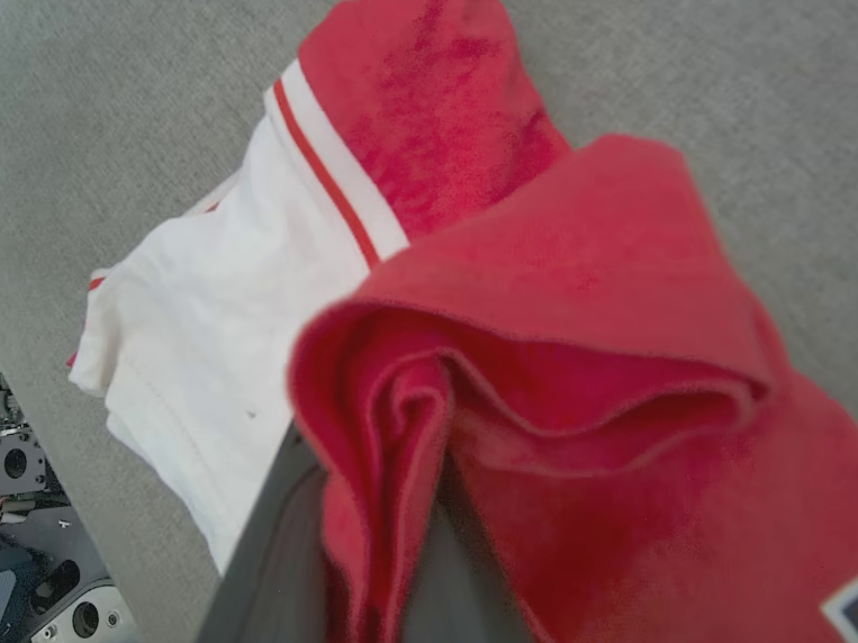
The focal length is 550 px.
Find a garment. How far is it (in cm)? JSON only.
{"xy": [406, 132], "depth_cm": 14.9}
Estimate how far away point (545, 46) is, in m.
0.168
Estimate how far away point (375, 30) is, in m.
0.147
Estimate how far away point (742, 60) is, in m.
0.150
